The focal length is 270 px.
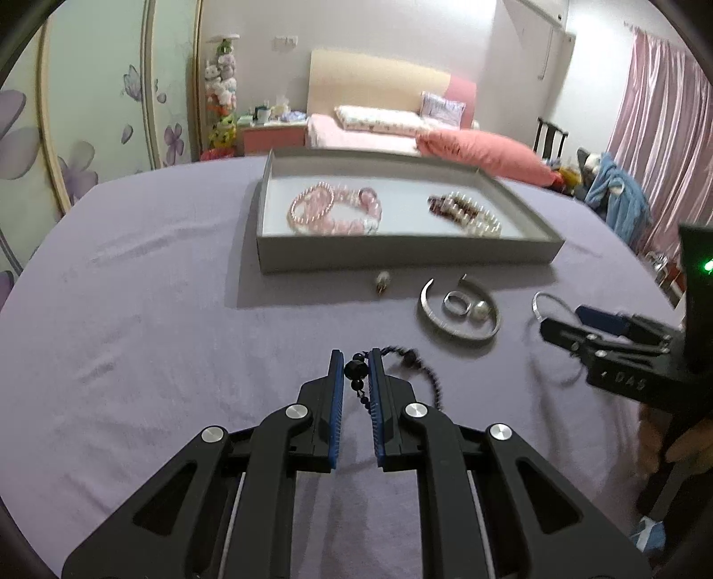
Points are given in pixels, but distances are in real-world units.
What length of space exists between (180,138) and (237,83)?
2.065 feet

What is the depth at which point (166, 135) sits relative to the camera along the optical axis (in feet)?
3.652

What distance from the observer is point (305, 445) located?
0.067 m

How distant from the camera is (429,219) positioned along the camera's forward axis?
0.287 meters

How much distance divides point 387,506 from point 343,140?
1601 mm

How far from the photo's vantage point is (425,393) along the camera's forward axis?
0.485 feet

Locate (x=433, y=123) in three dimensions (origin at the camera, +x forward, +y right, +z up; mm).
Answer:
(1769, 594, 1272)

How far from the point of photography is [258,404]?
0.130 meters

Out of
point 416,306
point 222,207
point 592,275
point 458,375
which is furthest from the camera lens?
point 592,275

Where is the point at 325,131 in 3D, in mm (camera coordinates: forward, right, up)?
(1505, -190, 981)

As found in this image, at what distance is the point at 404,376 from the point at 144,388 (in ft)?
0.518

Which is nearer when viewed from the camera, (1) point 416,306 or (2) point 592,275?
(1) point 416,306

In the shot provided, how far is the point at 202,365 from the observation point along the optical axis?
5.47 inches

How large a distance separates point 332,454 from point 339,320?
4.53 inches

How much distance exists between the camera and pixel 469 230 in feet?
0.932

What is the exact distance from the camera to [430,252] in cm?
21.4

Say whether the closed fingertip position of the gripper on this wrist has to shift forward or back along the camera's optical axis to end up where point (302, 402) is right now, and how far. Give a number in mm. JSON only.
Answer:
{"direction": "back", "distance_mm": 46}

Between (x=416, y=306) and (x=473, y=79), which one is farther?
(x=473, y=79)

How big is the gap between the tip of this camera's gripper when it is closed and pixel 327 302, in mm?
64

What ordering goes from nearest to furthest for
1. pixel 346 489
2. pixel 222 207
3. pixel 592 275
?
1. pixel 346 489
2. pixel 222 207
3. pixel 592 275

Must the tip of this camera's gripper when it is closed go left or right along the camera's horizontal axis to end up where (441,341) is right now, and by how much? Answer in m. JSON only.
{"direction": "right", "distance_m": 0.057}

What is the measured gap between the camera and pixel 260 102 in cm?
164.4

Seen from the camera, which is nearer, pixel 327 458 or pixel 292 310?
pixel 327 458

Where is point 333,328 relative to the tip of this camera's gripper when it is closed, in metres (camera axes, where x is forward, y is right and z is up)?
(0.042, -0.014, 0.010)

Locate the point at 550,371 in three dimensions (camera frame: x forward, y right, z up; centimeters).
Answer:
(16.5, 14.8, -6.3)

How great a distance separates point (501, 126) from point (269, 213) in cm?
293.0

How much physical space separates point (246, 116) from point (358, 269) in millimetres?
2009
